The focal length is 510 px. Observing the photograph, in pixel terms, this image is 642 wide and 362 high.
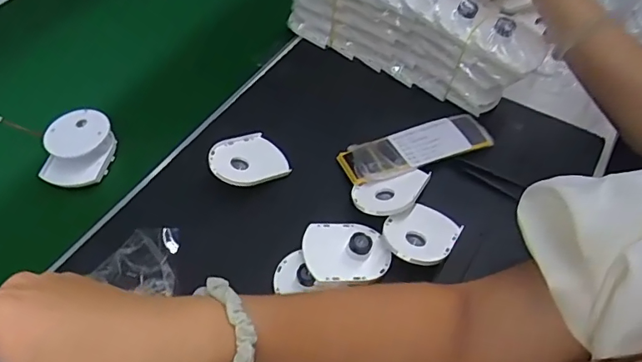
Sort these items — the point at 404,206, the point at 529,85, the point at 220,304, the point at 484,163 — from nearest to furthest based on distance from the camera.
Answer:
the point at 220,304, the point at 404,206, the point at 484,163, the point at 529,85

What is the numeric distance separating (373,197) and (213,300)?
238mm

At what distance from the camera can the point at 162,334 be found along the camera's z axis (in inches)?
8.87

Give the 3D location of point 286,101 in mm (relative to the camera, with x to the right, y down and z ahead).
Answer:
(-43, -99, 627)

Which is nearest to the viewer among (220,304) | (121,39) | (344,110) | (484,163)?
(220,304)

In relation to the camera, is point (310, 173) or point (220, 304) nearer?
point (220, 304)

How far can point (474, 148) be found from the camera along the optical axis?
0.503 metres

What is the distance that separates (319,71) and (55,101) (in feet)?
2.825

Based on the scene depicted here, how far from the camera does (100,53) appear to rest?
3.811 feet

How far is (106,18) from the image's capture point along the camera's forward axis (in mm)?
1106

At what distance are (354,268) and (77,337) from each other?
0.828 ft

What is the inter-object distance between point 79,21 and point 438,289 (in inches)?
41.22

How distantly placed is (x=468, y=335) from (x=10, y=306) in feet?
0.822

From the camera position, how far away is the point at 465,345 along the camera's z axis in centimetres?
32.0

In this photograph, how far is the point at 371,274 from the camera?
424 millimetres

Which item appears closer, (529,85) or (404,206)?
(404,206)

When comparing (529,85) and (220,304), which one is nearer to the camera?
(220,304)

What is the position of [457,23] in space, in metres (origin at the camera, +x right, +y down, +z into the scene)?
(0.136, -0.156, 0.503)

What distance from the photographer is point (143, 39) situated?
1.172 metres

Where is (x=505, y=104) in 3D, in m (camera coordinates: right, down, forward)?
(0.204, -0.084, 0.558)

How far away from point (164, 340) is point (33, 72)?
1.127m

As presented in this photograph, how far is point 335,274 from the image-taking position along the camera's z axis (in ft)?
1.371

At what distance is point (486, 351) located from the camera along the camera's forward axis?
0.317 meters
